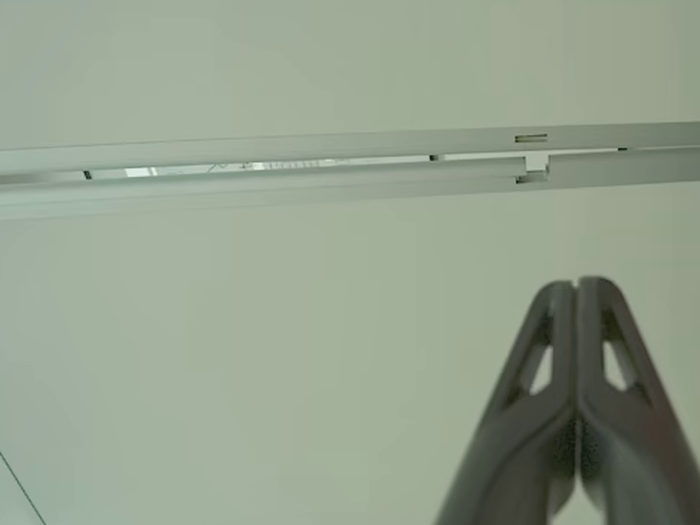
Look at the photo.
point (653, 263) compared to point (158, 376), nearer ... point (653, 263)
dist point (39, 158) to point (158, 376) (cm) ... 29.5
point (5, 242) vs point (577, 33) farther ... point (5, 242)
point (671, 176)/point (39, 158) closer to camera ... point (671, 176)
point (567, 179) z-depth (cm) ... 75.7
point (671, 176) to point (5, 242) straight line (cm) ... 74.0
point (577, 33) ↔ point (567, 179) distance (cm) ... 15.9
